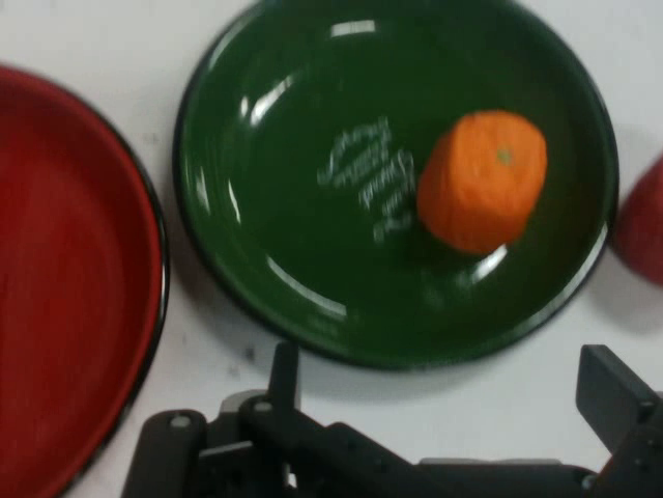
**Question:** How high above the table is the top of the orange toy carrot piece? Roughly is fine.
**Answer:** 52 millimeters

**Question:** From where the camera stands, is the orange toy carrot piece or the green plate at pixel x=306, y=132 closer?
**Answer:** The orange toy carrot piece

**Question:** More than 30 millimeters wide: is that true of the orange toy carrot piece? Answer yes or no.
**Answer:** Yes

